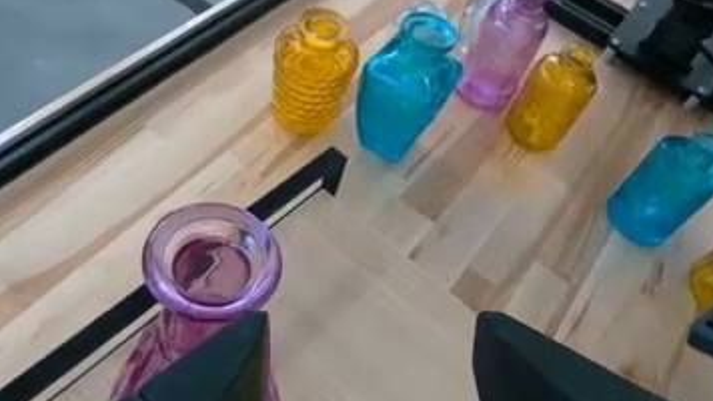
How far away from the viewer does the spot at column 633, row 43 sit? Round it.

78 centimeters.

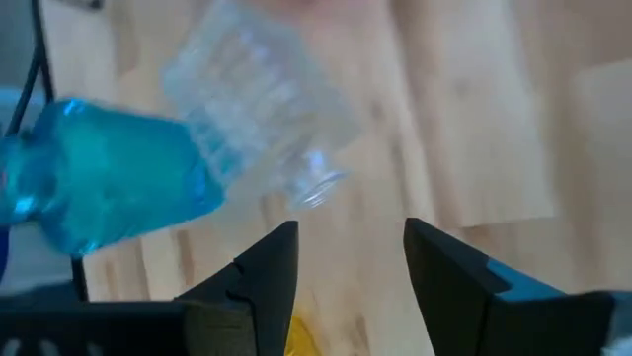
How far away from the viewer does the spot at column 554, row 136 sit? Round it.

12 centimeters.

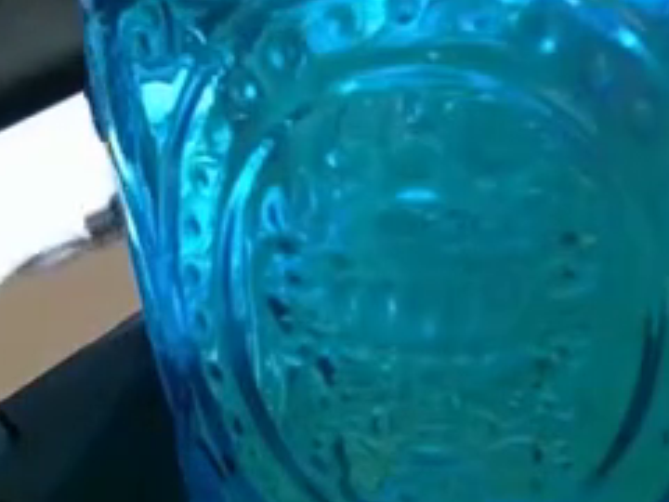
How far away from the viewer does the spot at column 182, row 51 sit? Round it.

6 centimeters.

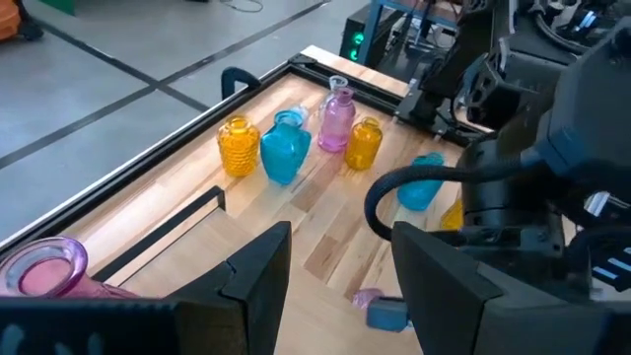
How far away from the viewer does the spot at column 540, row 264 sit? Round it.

16 centimeters.

